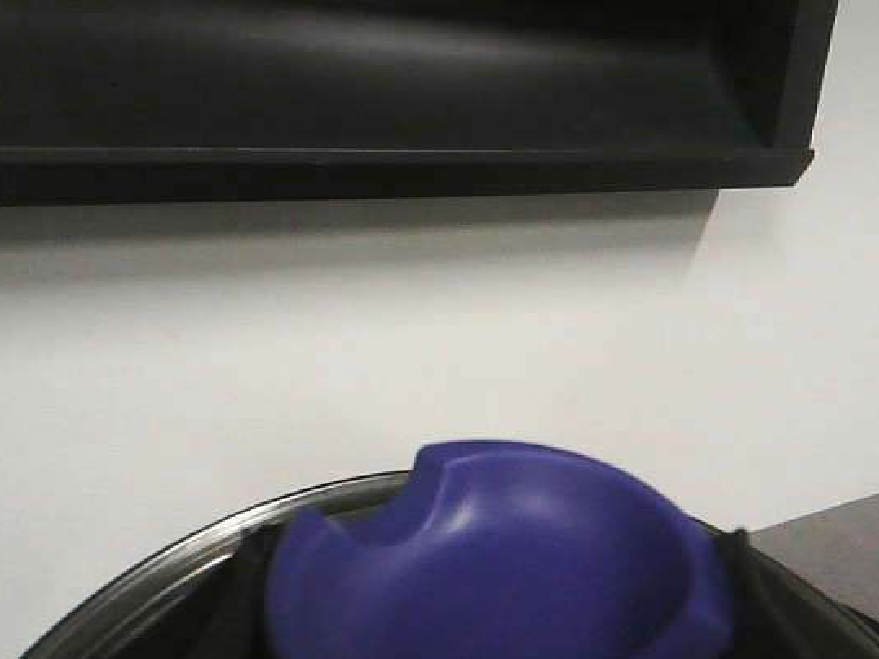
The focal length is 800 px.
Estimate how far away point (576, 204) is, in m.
0.508
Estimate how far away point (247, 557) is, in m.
0.098
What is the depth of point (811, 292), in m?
0.634
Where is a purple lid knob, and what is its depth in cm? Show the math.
Position in the image: (516, 623)
Endpoints: (268, 610), (729, 610)
Size in the image = 729 - 268 = 461 px
Physical size ≈ 5.3 cm
Depth = focal length * physical size / size in the image = 800 * 5.3 / 461 = 9.2 cm
